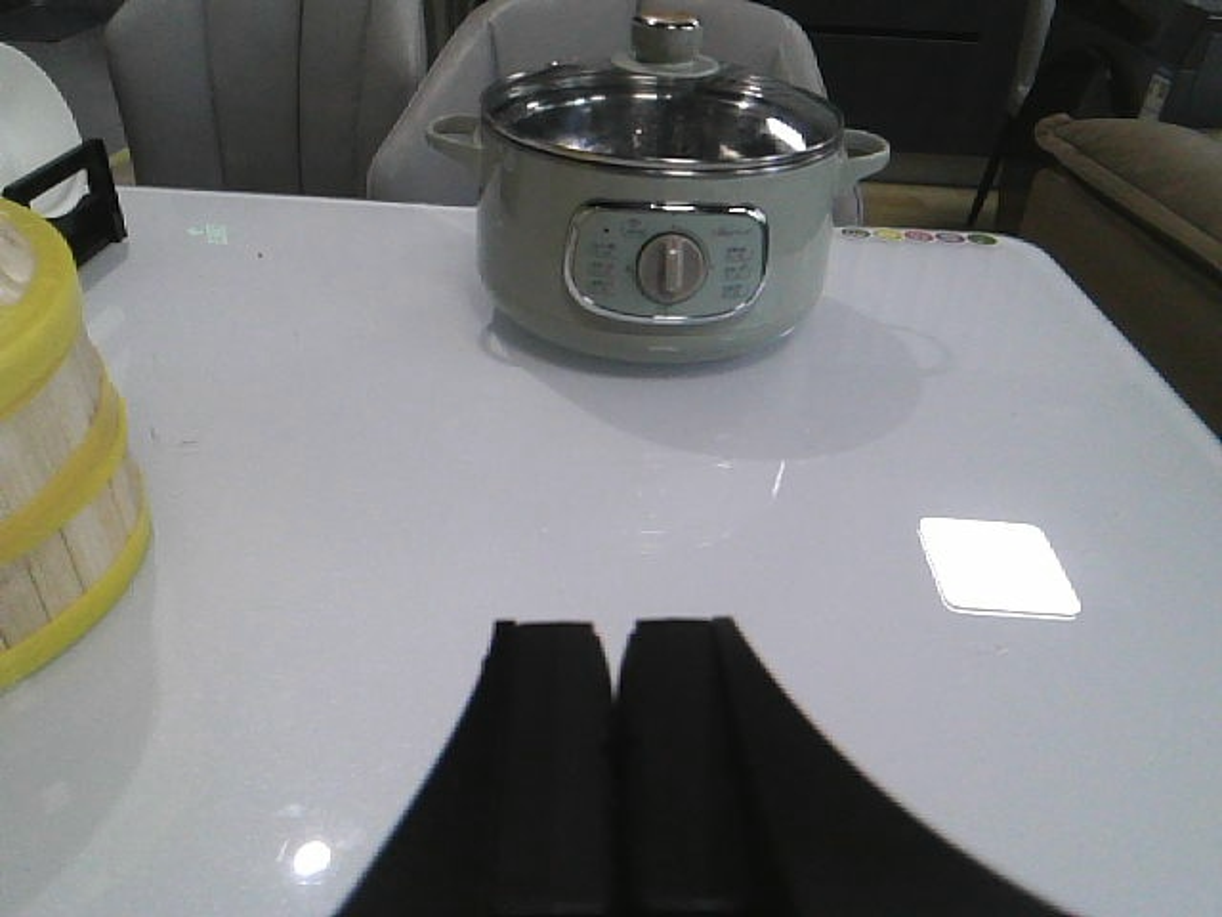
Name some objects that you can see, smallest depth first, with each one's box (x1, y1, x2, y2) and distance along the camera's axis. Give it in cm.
1. yellow striped round container: [0, 201, 151, 690]; 38.8 cm
2. white square pad: [918, 518, 1081, 619]; 46.6 cm
3. gray electric cooking pot: [428, 17, 890, 363]; 53.1 cm
4. gray chair: [369, 0, 825, 204]; 93.7 cm
5. brown cushion: [1035, 115, 1222, 271]; 129.1 cm
6. gray chair: [105, 0, 426, 197]; 142.5 cm

